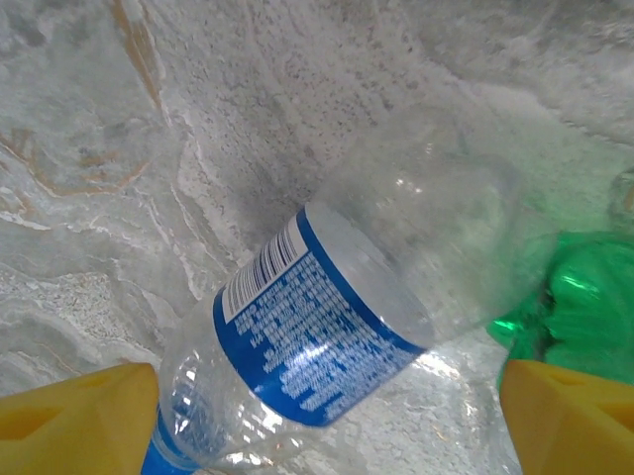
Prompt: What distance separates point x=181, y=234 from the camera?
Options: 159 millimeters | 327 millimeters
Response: 159 millimeters

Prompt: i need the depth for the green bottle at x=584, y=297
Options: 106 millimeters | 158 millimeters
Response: 106 millimeters

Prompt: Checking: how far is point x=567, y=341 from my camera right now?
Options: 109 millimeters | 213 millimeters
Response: 109 millimeters

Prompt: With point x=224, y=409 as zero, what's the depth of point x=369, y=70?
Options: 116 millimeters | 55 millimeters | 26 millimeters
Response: 26 millimeters

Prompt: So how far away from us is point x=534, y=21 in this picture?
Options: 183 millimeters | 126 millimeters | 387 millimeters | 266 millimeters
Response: 126 millimeters

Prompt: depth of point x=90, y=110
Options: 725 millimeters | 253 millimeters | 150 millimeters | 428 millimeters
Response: 150 millimeters

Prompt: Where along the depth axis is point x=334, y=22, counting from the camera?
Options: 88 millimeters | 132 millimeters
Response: 132 millimeters

